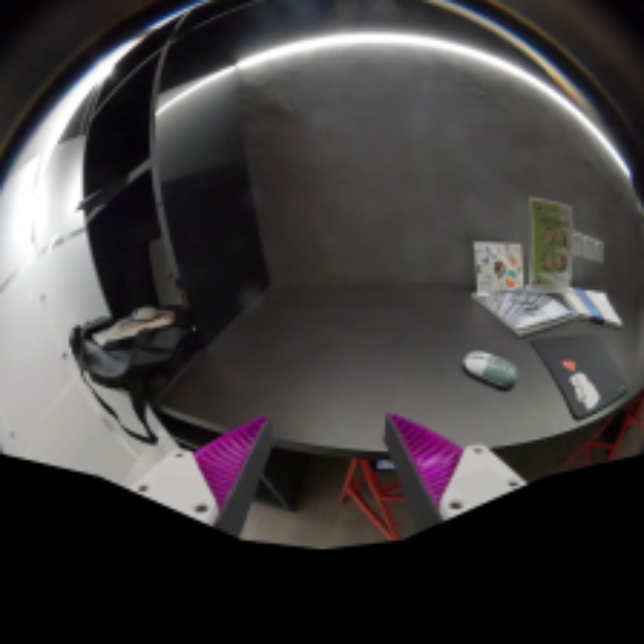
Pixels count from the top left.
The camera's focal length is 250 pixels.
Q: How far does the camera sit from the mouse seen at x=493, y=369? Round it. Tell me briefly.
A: It's 35 centimeters away.
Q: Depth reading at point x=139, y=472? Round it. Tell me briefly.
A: Around 73 centimeters.
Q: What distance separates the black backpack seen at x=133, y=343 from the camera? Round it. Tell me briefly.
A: I'd say 42 centimeters.
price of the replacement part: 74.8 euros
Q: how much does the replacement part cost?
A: 74.8 euros
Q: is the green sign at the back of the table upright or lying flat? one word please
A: upright
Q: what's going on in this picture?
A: a gripper with two purple-lined fingers is facing a dark table with a computer mouse, a mouse pad-like dark mat, some papers and cards on the right, and a black bag off to the left.
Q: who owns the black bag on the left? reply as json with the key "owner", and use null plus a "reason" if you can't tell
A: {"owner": null, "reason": "can't tell who owns the bag from the photo"}
